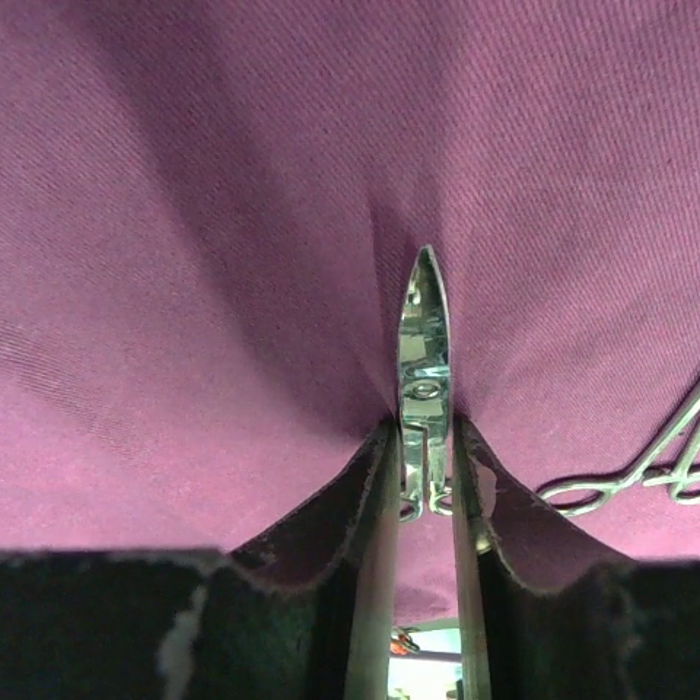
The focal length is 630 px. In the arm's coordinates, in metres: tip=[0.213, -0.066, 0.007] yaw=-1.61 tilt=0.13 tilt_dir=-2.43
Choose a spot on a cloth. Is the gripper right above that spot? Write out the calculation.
Cloth: pixel (131, 188)
Going straight down, the gripper lands at: (423, 430)
Offset right in the image ~ -0.036 m
Offset up in the image ~ 0.081 m
Image right, in the arm's axes = (cos(yaw), sin(yaw)) = (cos(-1.61), sin(-1.61)) = (-0.039, -0.999)
Image up, in the arm's axes = (-sin(yaw), cos(yaw)) = (0.999, -0.039)
Move = offset right * image right + offset up * image up = -0.036 * (-0.039, -0.999) + 0.081 * (0.999, -0.039) = (0.082, 0.033) m
New position = tip + move = (0.213, -0.066) + (0.082, 0.033) = (0.295, -0.033) m
Distance to move = sqrt(0.082**2 + 0.033**2) = 0.088 m
Lined up (within 0.02 m)? 0.088 >= 0.02, so no
